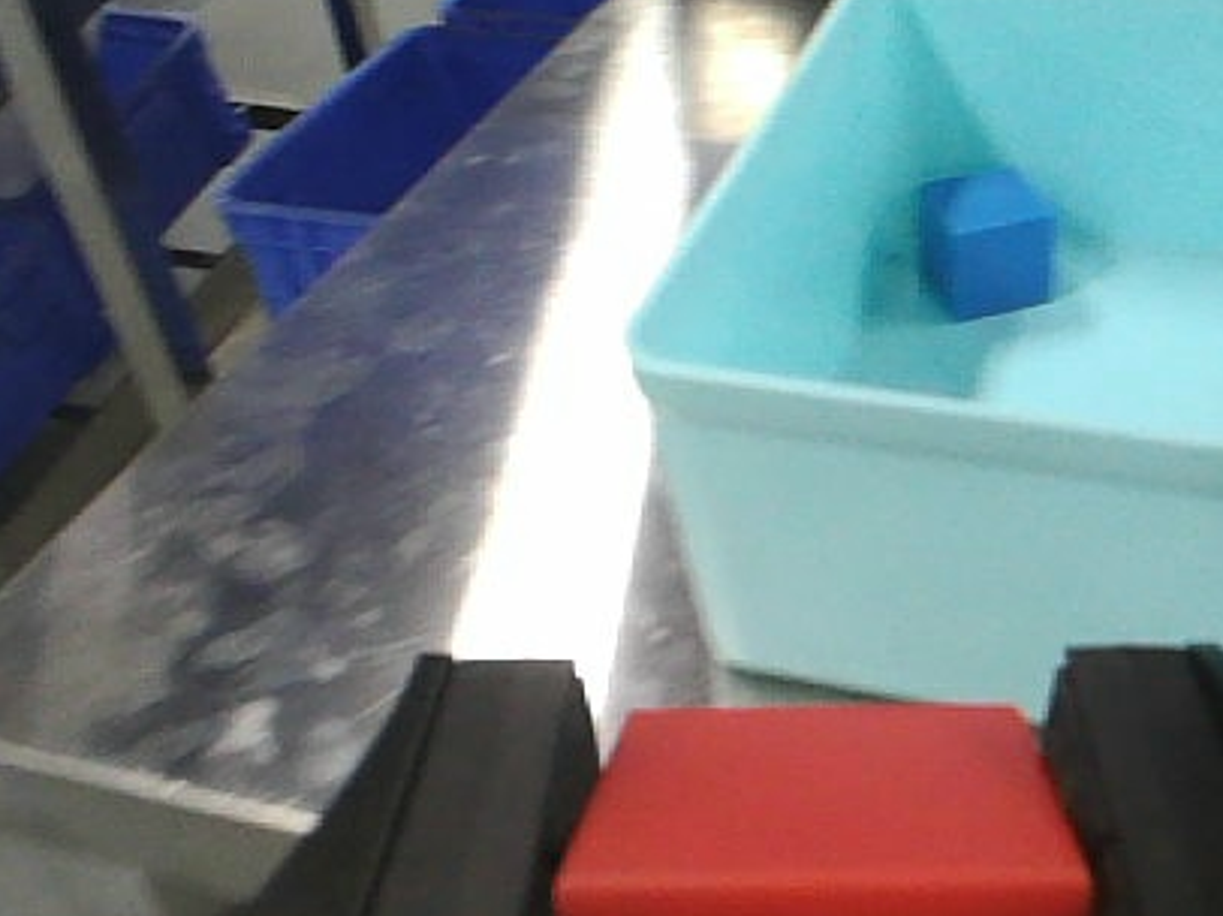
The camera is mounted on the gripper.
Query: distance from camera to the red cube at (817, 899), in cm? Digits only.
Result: 9.2
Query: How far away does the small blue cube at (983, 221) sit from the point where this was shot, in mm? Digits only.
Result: 471
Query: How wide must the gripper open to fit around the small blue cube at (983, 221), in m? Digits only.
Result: 0.042
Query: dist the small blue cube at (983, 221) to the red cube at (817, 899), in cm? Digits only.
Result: 38.9
